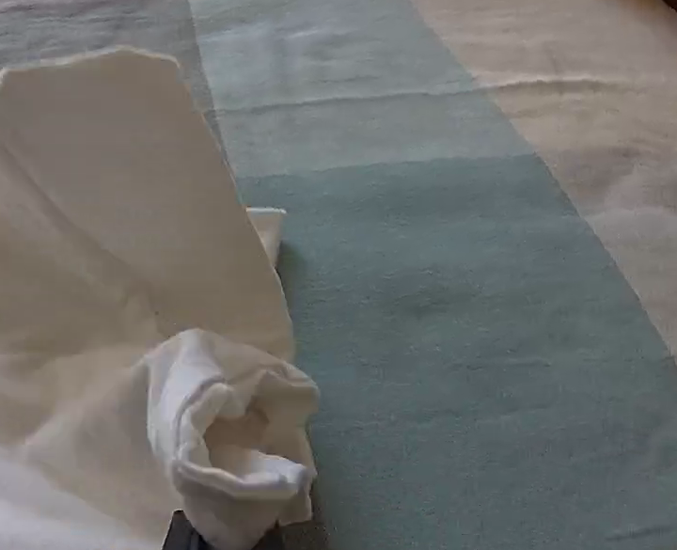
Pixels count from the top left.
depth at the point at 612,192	14.8 inches.
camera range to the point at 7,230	8.1 inches.
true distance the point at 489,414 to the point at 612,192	7.0 inches.
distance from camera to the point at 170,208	8.1 inches.
